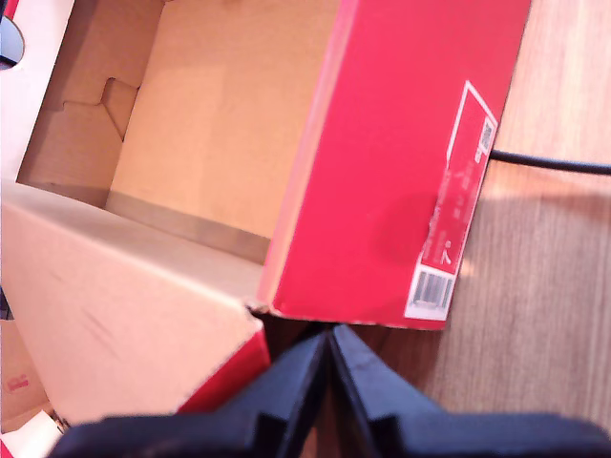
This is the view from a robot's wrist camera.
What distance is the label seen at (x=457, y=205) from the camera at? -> ~17.0 cm.
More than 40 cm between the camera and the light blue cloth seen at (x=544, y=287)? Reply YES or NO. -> Light blue cloth not found.
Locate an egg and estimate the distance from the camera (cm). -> Egg not found.
